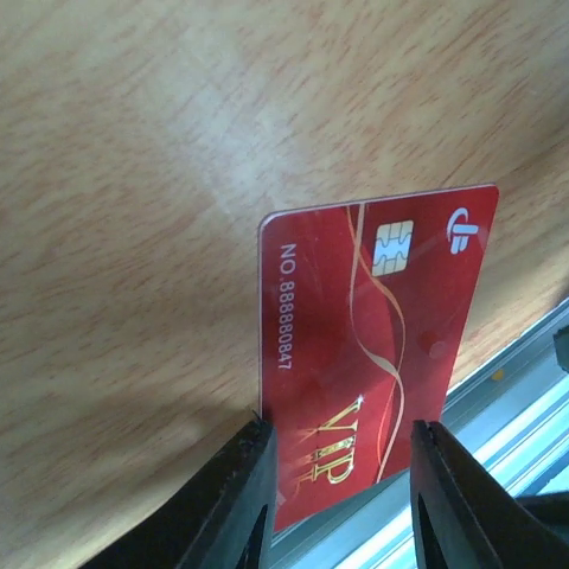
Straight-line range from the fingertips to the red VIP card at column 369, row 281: 3.4cm.
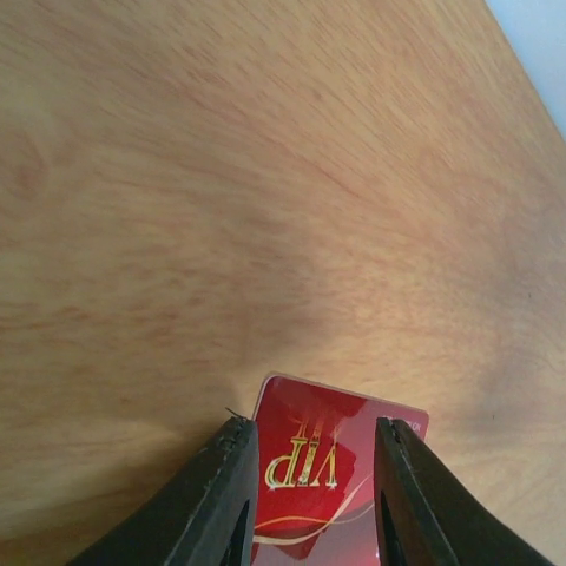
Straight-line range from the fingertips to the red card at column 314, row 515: 3.5cm.
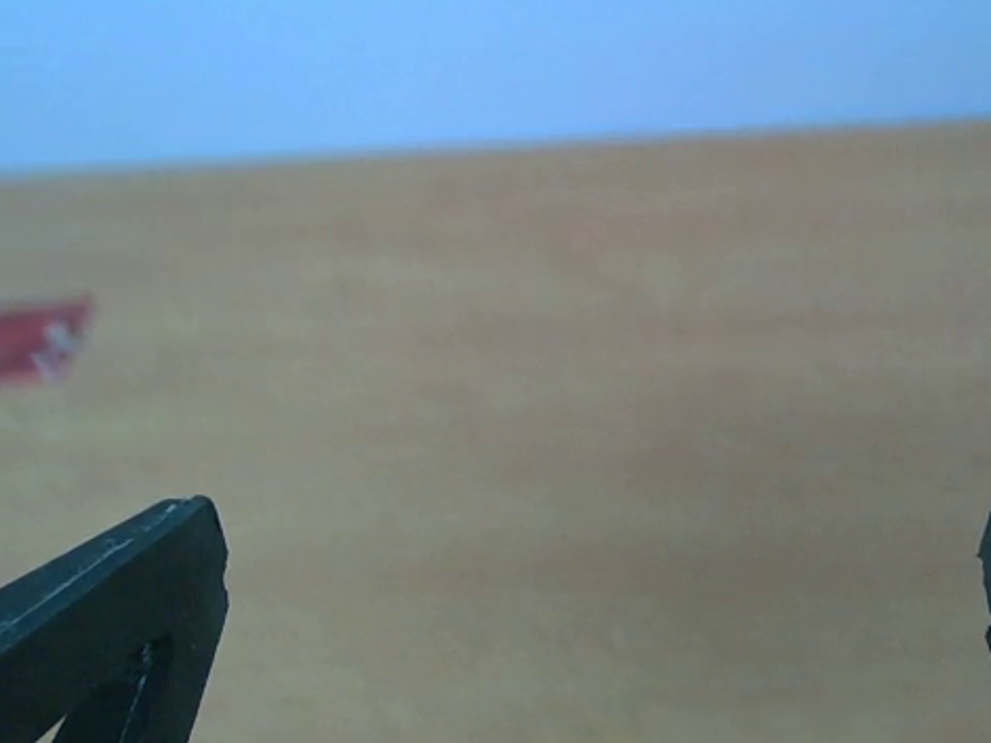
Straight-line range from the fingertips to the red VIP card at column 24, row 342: 42.5cm.
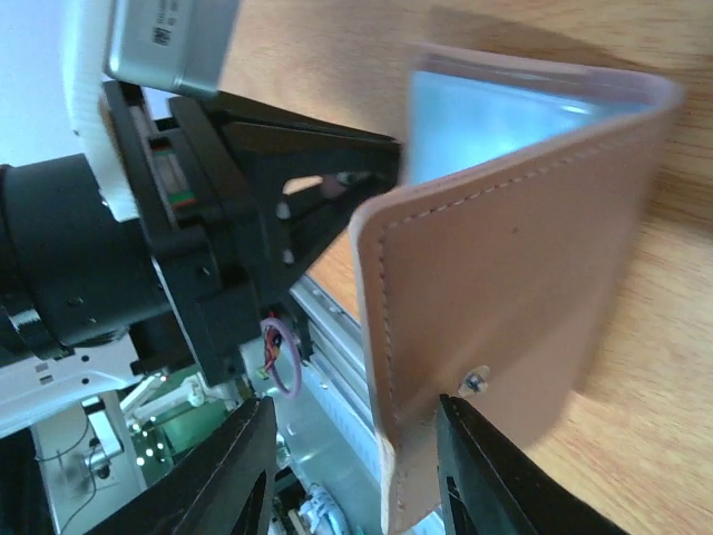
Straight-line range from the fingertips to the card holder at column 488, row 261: 4.4cm.
